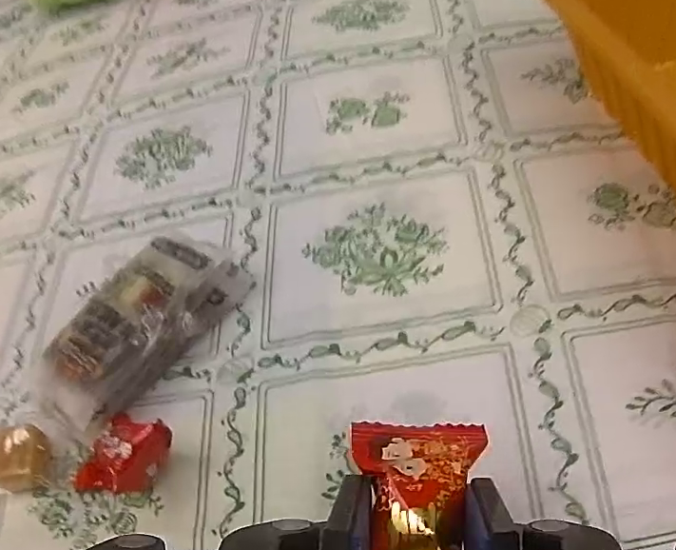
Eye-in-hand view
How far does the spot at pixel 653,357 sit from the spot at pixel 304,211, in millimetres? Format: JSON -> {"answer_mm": 146}
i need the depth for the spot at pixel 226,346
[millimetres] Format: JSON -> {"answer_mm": 250}
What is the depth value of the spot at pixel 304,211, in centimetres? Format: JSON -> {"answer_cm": 28.6}
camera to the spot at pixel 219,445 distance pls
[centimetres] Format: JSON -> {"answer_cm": 22.4}
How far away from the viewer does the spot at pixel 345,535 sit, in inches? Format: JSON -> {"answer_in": 3.9}
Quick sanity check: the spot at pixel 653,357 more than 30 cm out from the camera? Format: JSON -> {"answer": false}
